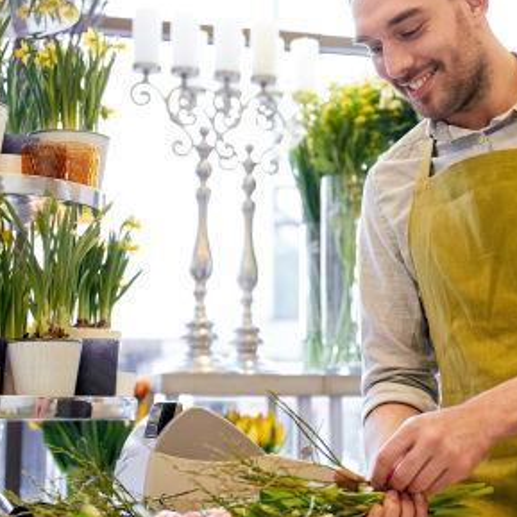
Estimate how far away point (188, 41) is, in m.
3.414
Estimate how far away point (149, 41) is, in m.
3.414
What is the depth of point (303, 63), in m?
3.553
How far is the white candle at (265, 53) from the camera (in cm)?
342.4
